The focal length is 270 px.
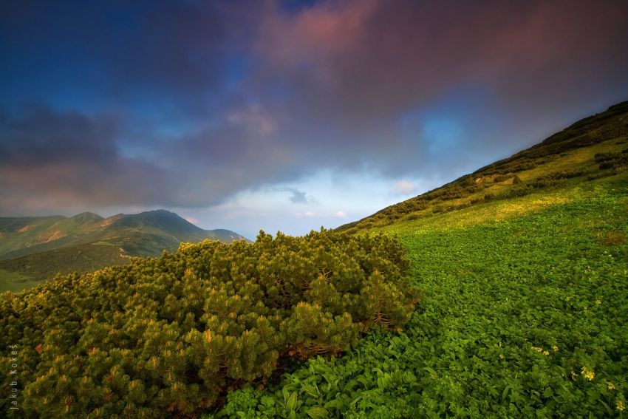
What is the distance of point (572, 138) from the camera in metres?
57.3

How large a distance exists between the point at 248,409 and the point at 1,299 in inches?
437

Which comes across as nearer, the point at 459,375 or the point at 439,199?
the point at 459,375

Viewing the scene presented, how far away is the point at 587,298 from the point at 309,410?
35.0ft

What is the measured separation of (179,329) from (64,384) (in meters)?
2.11

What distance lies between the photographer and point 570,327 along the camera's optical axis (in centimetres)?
841

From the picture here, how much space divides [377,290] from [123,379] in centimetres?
694

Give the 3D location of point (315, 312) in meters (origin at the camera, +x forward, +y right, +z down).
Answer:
(7.11, 0.05, 2.71)

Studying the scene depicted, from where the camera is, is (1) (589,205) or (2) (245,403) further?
(1) (589,205)

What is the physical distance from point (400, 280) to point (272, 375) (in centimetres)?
619

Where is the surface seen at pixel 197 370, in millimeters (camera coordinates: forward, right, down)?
(6590, -2822, 3906)

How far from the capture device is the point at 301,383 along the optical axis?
6.91 metres

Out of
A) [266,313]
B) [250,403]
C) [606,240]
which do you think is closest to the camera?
[250,403]

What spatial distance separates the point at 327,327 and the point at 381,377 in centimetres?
189

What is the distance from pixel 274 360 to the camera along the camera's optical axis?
6664mm

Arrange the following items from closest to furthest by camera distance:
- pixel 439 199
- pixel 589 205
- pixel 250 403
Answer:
1. pixel 250 403
2. pixel 589 205
3. pixel 439 199

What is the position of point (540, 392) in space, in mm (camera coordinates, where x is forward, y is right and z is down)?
(6383, 5319, 4287)

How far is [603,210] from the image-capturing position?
18203 millimetres

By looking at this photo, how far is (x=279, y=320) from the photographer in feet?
24.7

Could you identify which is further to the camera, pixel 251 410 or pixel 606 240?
pixel 606 240

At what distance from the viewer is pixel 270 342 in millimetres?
6738

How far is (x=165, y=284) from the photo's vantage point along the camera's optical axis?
9.50 m

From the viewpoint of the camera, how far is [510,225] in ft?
70.3
